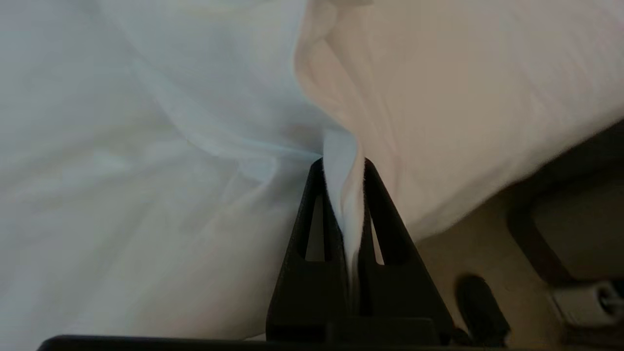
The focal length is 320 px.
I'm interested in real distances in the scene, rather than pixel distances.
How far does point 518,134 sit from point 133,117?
1.450 ft

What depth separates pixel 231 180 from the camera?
7.77 inches

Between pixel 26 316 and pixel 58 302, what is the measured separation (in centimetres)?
1.6

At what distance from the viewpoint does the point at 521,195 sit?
1.088 m

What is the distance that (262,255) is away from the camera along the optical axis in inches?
7.64

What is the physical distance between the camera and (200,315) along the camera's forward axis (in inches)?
7.21

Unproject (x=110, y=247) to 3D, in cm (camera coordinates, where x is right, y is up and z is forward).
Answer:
(-13.0, -4.4, 20.1)

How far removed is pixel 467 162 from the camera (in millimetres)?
369

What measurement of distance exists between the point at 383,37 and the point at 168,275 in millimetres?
323

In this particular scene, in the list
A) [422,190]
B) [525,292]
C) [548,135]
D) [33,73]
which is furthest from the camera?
[525,292]

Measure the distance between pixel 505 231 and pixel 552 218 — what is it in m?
0.134

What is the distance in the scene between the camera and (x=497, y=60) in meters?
0.423

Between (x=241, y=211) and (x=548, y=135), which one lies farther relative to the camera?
(x=548, y=135)

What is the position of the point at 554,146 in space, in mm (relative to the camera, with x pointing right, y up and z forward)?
(351, 47, 454)

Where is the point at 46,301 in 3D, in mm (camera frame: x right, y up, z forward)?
(-162, -74, 190)

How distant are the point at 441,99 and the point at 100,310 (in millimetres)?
377

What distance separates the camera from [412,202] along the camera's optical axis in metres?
0.328

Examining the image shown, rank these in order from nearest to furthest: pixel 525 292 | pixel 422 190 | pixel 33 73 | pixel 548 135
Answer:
pixel 33 73
pixel 422 190
pixel 548 135
pixel 525 292

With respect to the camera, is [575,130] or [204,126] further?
[575,130]

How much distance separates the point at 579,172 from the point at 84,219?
1.379 meters

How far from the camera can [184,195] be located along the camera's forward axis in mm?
196

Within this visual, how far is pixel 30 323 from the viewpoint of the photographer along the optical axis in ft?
0.610
